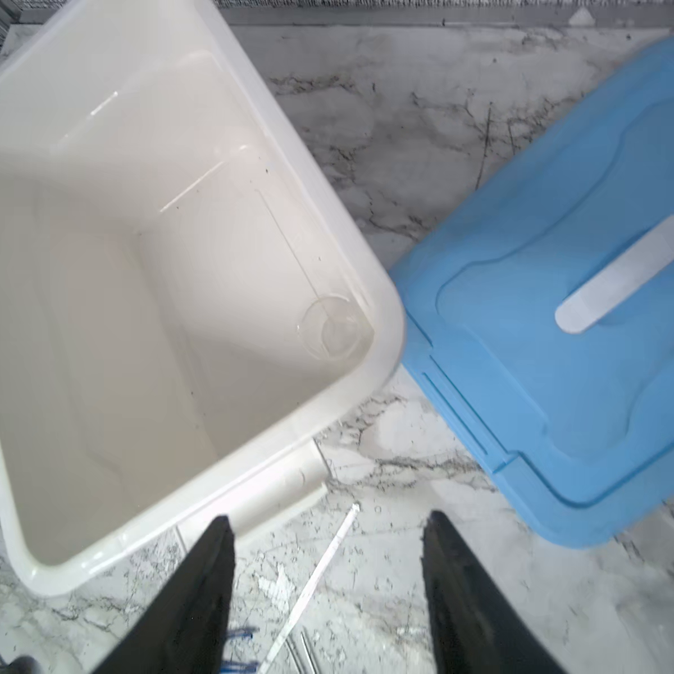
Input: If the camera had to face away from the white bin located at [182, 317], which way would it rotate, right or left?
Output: Right.
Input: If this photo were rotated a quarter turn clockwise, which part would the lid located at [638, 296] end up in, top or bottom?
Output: Bottom.
